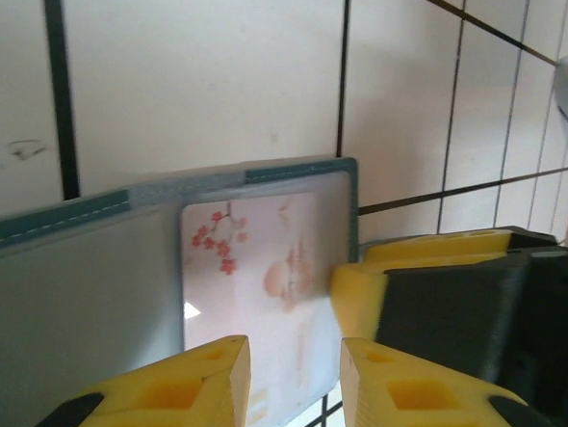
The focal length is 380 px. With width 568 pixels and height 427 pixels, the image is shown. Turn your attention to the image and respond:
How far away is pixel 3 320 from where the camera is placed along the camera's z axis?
0.086 meters

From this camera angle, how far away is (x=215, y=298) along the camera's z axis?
0.122 m

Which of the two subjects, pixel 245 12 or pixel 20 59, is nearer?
pixel 20 59

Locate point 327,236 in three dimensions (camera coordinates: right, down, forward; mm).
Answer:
(18, 9, 154)

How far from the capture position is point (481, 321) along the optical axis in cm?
10.1

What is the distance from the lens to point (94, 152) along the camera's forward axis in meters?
0.094

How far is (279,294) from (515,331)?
76 mm

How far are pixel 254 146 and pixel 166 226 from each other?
0.129ft

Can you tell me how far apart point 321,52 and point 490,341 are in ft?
0.361

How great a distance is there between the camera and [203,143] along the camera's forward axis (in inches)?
4.49

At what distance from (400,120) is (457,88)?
0.062 m

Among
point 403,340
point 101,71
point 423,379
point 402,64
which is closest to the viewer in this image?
point 423,379

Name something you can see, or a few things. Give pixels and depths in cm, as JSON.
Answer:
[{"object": "pale card", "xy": [258, 281], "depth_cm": 13.3}]

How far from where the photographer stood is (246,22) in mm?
117

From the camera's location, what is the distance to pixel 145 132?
0.102 metres

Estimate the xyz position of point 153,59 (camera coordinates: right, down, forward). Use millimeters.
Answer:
(-34, -40, 100)

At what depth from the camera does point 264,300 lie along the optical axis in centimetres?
13.6

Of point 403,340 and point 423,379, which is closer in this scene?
point 423,379
